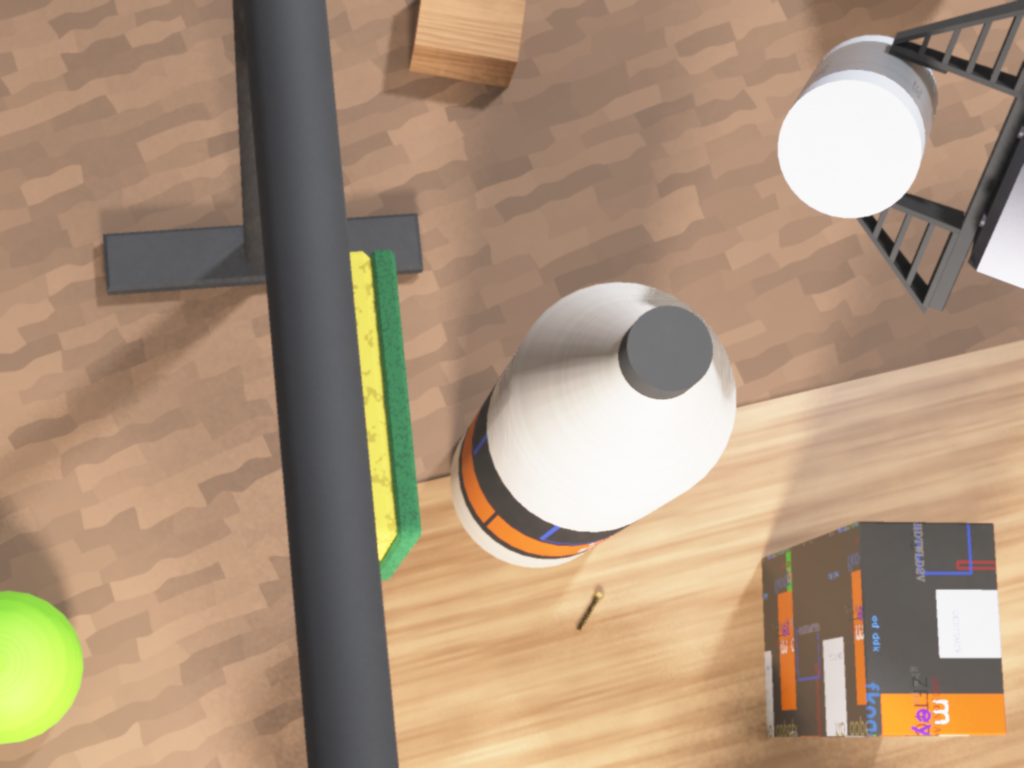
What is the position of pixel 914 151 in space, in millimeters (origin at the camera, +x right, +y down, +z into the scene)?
(133, -77, 580)

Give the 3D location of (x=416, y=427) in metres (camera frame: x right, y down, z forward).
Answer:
(-0.049, 0.022, 0.899)

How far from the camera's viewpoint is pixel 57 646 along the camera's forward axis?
31.54 inches

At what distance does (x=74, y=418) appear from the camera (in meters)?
0.876

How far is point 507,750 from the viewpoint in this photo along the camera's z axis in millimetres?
871

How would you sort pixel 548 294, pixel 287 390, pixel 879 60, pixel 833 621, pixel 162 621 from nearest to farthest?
1. pixel 287 390
2. pixel 879 60
3. pixel 833 621
4. pixel 162 621
5. pixel 548 294

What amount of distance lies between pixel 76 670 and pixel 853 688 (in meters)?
0.353

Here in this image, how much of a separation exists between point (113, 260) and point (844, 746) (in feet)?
1.458

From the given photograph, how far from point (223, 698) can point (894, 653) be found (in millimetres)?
326

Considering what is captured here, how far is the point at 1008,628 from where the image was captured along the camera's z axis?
918 millimetres

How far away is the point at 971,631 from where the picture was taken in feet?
2.475

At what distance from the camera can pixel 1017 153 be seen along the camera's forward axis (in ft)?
1.967

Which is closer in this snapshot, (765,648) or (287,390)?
(287,390)

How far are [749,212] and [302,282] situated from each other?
57.2 centimetres

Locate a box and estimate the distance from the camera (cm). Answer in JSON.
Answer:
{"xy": [884, 633], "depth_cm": 74.9}

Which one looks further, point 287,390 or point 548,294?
point 548,294

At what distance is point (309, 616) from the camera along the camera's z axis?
1.299 ft

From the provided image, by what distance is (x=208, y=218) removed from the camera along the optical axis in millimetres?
906
